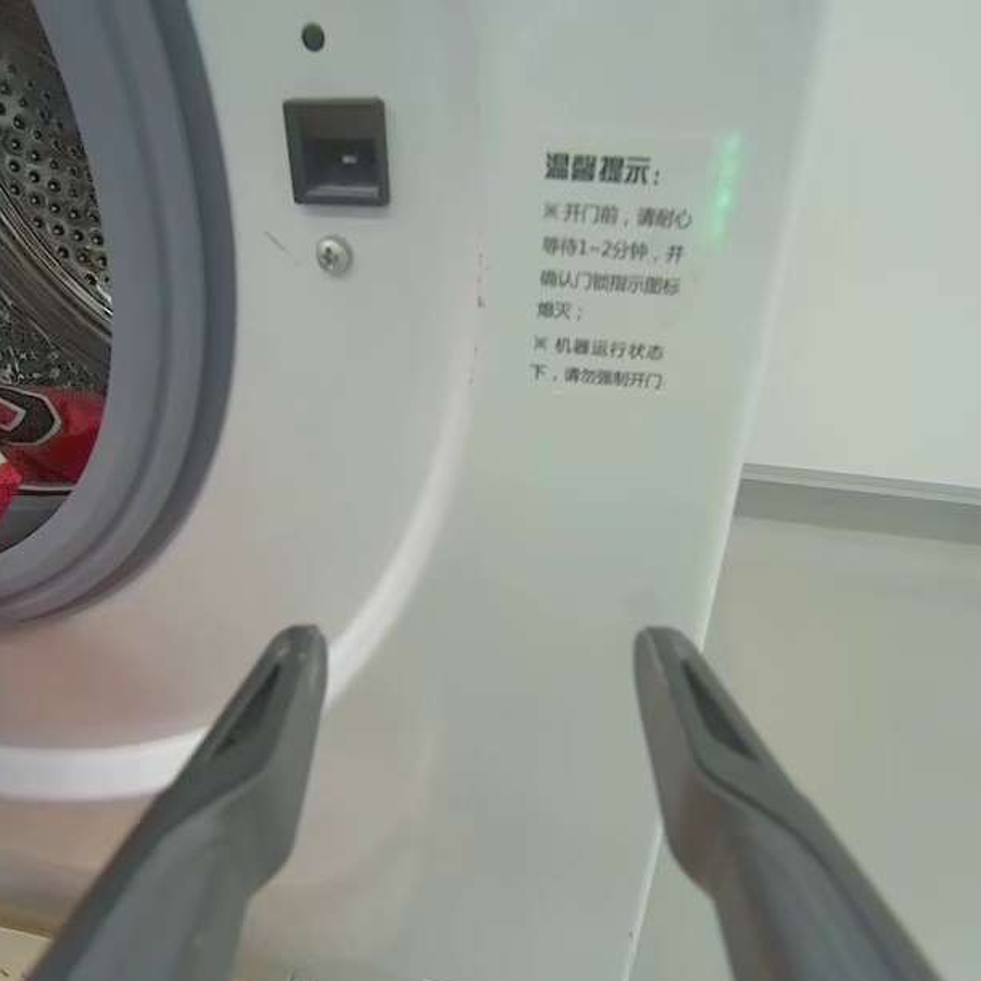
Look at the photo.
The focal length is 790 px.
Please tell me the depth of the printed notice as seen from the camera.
approx. 148 mm
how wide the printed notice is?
approx. 37 mm
